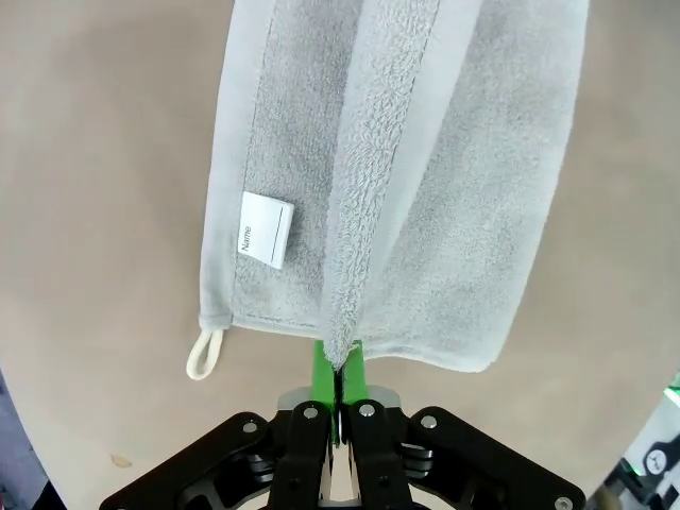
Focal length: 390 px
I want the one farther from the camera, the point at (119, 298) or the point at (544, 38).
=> The point at (119, 298).
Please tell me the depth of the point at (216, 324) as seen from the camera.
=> 0.200 m.
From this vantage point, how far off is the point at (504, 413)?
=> 0.248 m.
